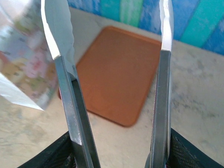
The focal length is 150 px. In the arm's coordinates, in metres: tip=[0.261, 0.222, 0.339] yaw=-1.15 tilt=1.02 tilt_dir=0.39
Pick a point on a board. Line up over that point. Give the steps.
Board: pixel (118, 72)
Spot straight below the gripper: (117, 162)
Offset right in the picture ≈ 0.004 m
Offset up in the picture ≈ 0.286 m
Picture right, in the arm's axes = (cos(yaw), sin(yaw)) = (cos(-1.15), sin(-1.15)) = (0.408, -0.913)
Picture up, in the arm's axes = (-sin(yaw), cos(yaw)) = (0.913, 0.408)
Move = offset right · picture right + offset up · picture up = 0.004 · (0.408, -0.913) + 0.286 · (0.913, 0.408) = (0.263, 0.113) m
Goal = tip + move = (0.261, 0.222) + (0.263, 0.113) = (0.524, 0.335) m
Distance to move = √(0.263² + 0.113²) = 0.286 m
Lined up already (within 0.02 m)? 0.286 ≥ 0.02, so no
